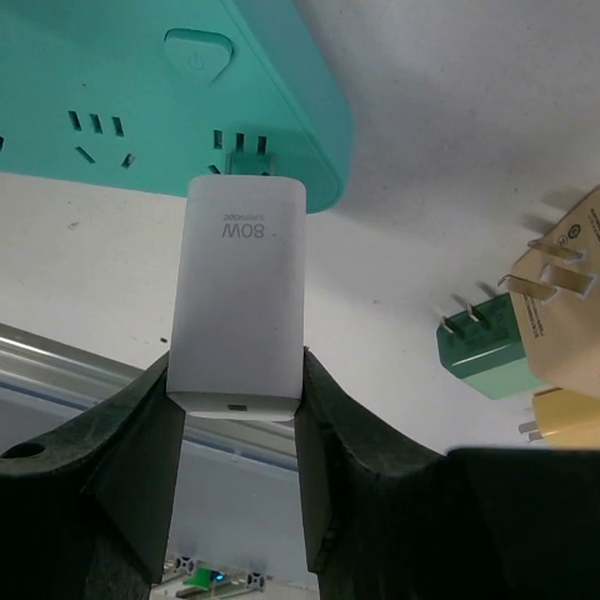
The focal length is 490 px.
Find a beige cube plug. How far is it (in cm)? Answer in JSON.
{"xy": [579, 284], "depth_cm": 16.4}
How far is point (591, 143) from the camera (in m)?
0.162
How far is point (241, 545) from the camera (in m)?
0.651
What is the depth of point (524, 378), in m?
0.225
